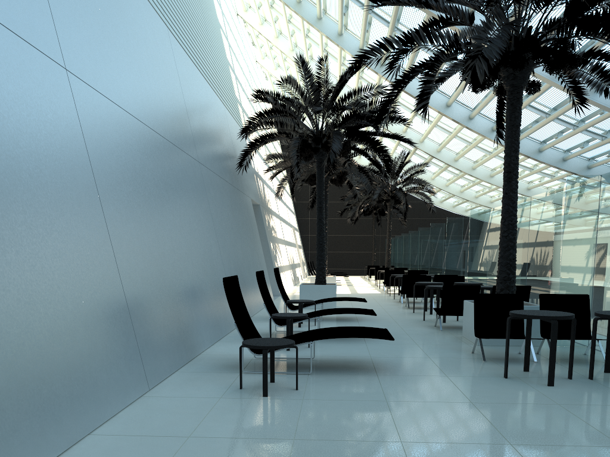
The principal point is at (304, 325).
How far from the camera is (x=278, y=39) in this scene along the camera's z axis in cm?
2509

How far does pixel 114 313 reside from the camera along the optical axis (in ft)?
16.4

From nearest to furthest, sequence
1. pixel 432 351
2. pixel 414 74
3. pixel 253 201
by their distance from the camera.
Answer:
pixel 432 351, pixel 414 74, pixel 253 201

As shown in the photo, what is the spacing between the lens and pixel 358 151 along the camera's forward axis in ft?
48.6

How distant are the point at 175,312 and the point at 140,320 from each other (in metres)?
1.21

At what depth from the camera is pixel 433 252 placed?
63.2ft

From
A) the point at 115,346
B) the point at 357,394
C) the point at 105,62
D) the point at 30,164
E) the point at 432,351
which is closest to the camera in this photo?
the point at 30,164

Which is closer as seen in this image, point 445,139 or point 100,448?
point 100,448

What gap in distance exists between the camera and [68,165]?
4707 millimetres

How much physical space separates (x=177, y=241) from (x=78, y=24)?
287 cm

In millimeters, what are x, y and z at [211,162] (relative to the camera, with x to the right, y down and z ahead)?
(-2023, -3538, 11270)

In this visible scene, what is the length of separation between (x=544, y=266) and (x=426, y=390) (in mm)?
5805

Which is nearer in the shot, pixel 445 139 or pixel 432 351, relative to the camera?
pixel 432 351

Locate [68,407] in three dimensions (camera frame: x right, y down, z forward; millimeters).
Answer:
(-1774, 621, 3890)

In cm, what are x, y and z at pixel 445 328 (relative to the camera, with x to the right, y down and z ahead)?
(279, 6, 1034)

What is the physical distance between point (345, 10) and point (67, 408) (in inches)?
716

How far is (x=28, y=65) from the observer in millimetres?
4364

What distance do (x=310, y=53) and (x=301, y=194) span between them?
46.0 feet

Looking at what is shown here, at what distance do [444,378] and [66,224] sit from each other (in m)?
4.26

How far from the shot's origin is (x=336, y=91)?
13483mm

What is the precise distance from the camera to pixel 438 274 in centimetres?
1935

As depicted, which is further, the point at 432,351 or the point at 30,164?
the point at 432,351

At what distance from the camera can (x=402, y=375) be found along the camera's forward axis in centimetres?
618
